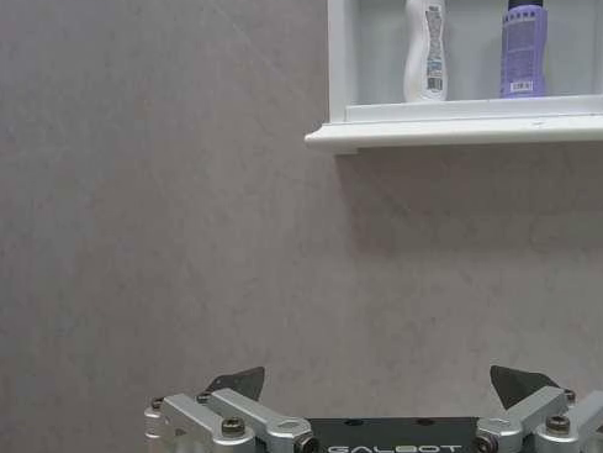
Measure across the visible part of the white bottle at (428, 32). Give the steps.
True size: about 3.5 cm
Opposite edges: (408, 32), (443, 32)
Size in the image = 443 - 408 = 35 px
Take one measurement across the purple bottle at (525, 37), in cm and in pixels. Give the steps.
True size: about 4.2 cm
Opposite edges: (502, 36), (545, 38)
Size in the image = sqrt((545 - 502)^2 + (38 - 36)^2) = 43 px
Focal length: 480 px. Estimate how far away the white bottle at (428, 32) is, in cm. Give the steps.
Distance from the camera = focal length * true size / size in the image = 480 * 3.5 / 35 = 48.0 cm
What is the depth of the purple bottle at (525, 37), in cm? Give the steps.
Distance from the camera = focal length * true size / size in the image = 480 * 4.2 / 43 = 46.9 cm
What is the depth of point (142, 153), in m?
0.645
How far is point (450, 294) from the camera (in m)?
0.594
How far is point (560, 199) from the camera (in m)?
0.552
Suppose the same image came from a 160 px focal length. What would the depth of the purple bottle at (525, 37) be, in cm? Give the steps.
Distance from the camera = focal length * true size / size in the image = 160 * 4.2 / 43 = 15.6 cm
